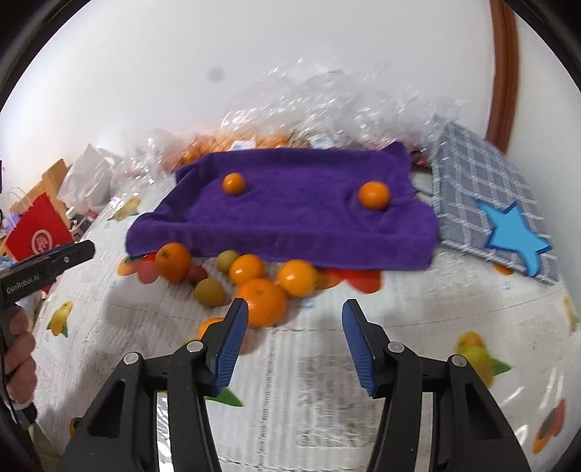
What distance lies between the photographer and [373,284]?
203 mm

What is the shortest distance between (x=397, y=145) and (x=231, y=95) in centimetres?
37.9

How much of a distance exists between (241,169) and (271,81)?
213mm

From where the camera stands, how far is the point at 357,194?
296 millimetres

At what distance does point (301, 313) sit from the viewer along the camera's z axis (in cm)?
19.0

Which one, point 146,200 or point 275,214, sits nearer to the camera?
point 275,214

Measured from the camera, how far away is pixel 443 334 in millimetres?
158

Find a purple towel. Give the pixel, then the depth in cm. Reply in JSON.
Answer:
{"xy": [291, 214], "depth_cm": 27.8}

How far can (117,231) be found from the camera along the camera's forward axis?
0.29 m

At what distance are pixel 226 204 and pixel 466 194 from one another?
0.36m

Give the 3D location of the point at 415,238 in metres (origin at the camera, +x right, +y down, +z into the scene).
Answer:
(0.115, -0.008, 0.191)

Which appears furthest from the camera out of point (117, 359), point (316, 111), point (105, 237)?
point (316, 111)

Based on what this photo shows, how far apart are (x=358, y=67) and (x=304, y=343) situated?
52.4cm

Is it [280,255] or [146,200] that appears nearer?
[280,255]

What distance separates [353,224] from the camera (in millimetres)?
250

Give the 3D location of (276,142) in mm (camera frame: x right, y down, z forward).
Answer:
(-36, -197, 393)

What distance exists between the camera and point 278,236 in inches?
8.30

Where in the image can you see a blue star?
[513,234]

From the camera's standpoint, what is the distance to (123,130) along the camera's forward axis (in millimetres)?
453
